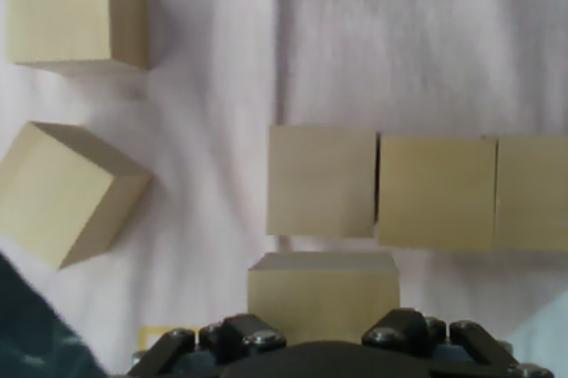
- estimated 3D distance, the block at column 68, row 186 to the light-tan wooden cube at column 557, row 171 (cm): 26.3
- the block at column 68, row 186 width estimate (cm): 8.0
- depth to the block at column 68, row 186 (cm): 34.4
